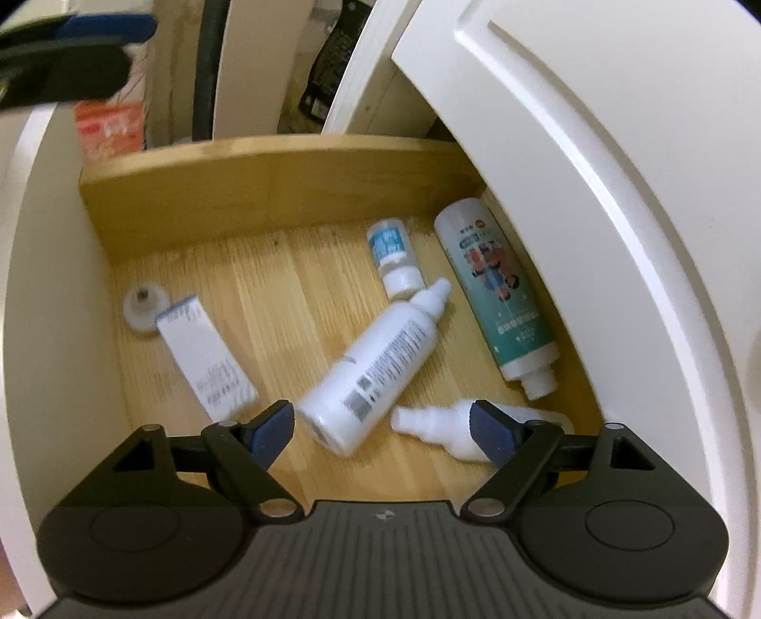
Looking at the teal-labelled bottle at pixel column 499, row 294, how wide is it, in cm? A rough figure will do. 5 cm
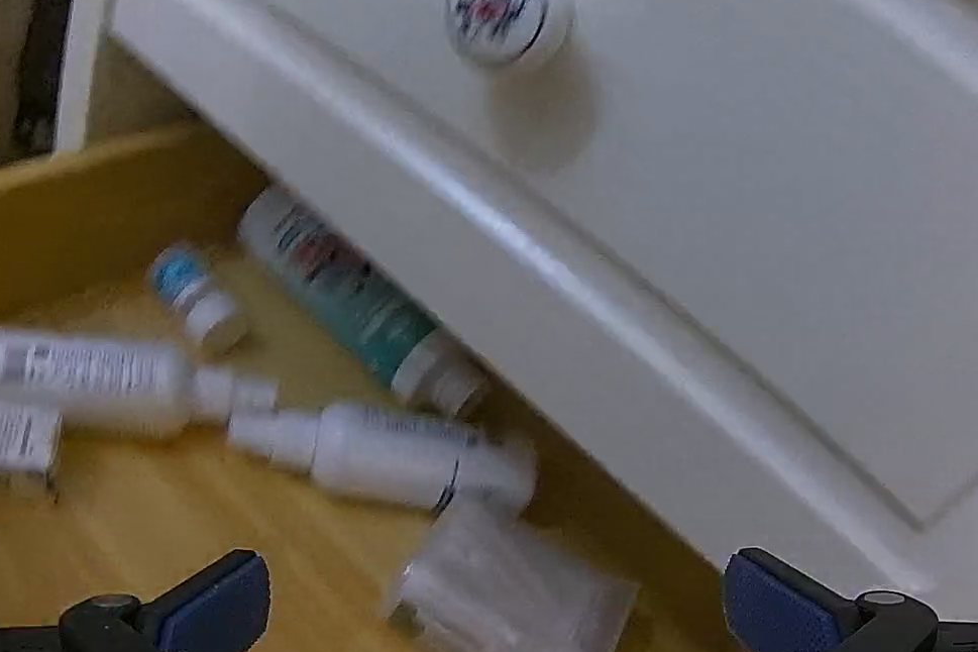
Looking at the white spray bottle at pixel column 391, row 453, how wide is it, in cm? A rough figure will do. 4 cm
